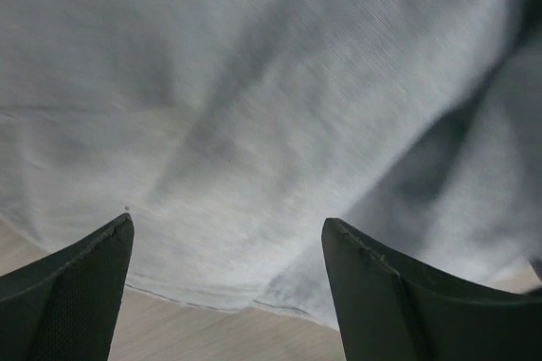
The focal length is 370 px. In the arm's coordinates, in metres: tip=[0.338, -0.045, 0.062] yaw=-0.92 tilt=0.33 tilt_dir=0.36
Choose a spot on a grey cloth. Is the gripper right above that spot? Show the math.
Grey cloth: pixel (248, 117)
Spot straight below the gripper: (222, 161)
Error right in the picture ≈ 0.013 m
Error up in the picture ≈ 0.024 m
Picture right, in the arm's axes = (cos(yaw), sin(yaw)) = (cos(-0.92), sin(-0.92)) = (0.606, -0.796)
Picture up, in the arm's axes = (-sin(yaw), cos(yaw)) = (0.796, 0.606)
Move = error right × picture right + error up × picture up = 0.013 × (0.606, -0.796) + 0.024 × (0.796, 0.606) = (0.027, 0.004) m
Target = tip + move = (0.338, -0.045) + (0.027, 0.004) = (0.365, -0.041) m
Distance to move = √(0.027² + 0.004²) = 0.027 m
Lined up (within 0.02 m)? 0.027 ≥ 0.02, so no
